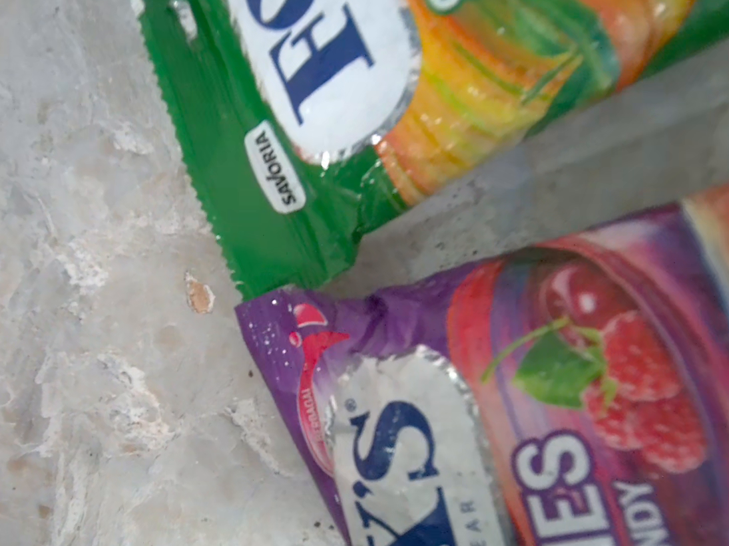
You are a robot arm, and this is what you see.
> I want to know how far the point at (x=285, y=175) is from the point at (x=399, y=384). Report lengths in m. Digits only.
0.057
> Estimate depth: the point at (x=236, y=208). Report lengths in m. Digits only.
0.109
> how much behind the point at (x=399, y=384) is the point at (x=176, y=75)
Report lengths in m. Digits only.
0.023
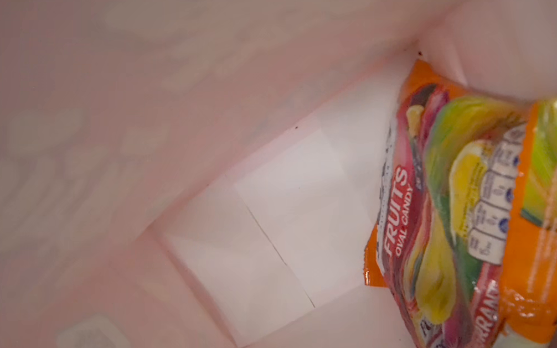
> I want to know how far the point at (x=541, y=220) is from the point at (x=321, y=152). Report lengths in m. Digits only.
0.152
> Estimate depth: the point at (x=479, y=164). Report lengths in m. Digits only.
0.128
